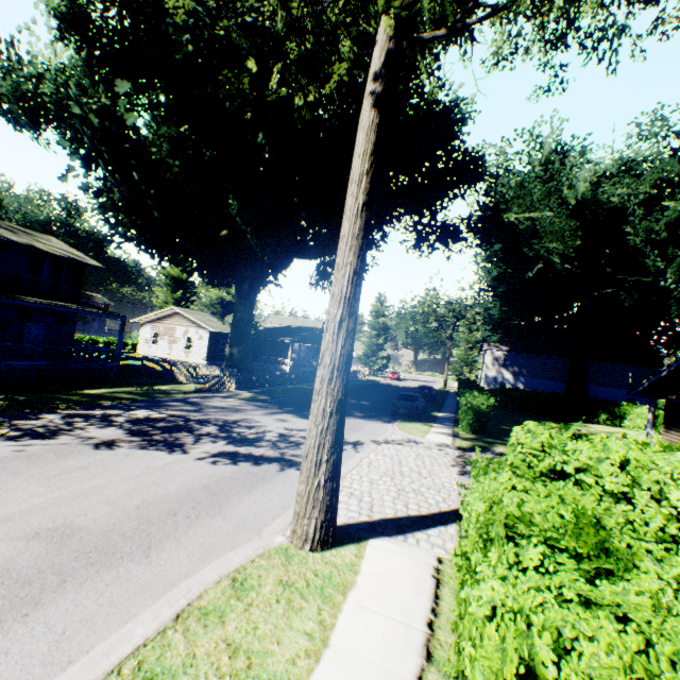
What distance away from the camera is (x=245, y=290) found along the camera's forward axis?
27531 millimetres

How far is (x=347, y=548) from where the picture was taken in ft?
21.3

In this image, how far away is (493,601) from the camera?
2738 mm

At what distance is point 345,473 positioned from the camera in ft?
35.3

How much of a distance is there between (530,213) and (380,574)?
3273 centimetres

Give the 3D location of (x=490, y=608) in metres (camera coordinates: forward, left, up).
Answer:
(2.71, -1.20, -2.14)

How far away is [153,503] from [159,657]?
163 inches

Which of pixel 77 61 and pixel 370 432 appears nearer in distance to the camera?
pixel 370 432

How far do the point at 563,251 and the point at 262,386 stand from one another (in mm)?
27582

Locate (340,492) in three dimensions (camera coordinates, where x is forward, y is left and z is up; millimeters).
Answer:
(9219, -14, -4134)

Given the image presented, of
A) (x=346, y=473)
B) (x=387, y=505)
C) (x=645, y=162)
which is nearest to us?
(x=387, y=505)

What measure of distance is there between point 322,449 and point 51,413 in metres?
13.0

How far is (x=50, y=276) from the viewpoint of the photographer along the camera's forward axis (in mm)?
26797

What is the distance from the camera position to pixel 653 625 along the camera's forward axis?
2.27 metres

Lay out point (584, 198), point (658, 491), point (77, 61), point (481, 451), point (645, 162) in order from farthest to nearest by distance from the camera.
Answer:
point (645, 162), point (584, 198), point (77, 61), point (481, 451), point (658, 491)

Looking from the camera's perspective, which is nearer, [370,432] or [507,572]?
[507,572]

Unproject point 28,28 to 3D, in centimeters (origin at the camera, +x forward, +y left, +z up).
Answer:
(1599, 1467, 1467)

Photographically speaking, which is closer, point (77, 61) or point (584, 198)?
point (77, 61)

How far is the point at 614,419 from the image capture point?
104 feet

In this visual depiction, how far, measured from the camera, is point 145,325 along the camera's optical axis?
134 feet

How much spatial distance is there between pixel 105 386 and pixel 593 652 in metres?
24.6

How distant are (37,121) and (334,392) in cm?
2439

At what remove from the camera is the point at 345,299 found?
21.9ft
